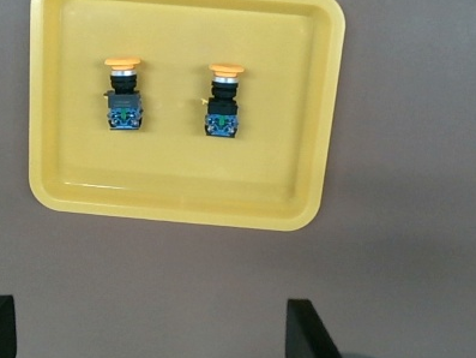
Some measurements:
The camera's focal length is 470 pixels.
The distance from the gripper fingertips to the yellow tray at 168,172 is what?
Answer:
39.0 cm
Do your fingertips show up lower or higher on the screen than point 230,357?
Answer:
higher
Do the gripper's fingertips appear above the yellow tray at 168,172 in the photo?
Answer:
no
